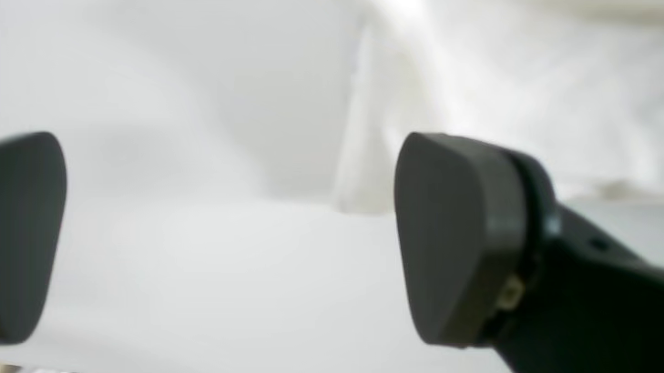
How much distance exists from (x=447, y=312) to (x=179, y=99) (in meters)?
0.155

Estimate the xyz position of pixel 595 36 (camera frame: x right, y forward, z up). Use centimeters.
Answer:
(7.9, 16.8, 4.6)

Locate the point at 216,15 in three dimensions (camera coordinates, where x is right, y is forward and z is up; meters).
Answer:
(-0.045, 0.190, 0.067)

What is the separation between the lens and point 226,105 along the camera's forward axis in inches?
7.77

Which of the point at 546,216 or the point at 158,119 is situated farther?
the point at 158,119

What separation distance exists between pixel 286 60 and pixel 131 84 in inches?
2.76

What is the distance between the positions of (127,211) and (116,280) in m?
0.038

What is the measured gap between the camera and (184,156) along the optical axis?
0.675 ft

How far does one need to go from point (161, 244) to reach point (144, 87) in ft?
0.232

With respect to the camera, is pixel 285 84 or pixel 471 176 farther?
pixel 285 84

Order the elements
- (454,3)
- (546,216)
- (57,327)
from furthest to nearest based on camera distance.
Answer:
(57,327) > (454,3) > (546,216)

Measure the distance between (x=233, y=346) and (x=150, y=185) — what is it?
0.083m

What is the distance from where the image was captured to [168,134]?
0.672 ft

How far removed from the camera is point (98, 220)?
22.1 cm

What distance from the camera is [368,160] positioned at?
0.192 m

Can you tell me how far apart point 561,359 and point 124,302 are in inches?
8.13

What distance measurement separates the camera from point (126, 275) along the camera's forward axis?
225 millimetres

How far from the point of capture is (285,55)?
0.189 m

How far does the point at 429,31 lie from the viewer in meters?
0.178

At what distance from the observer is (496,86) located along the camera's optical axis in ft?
0.585

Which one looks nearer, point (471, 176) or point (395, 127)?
point (471, 176)

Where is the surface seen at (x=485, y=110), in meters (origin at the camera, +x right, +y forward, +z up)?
(0.051, 0.181, 0.026)

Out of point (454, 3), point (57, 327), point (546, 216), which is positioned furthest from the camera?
point (57, 327)
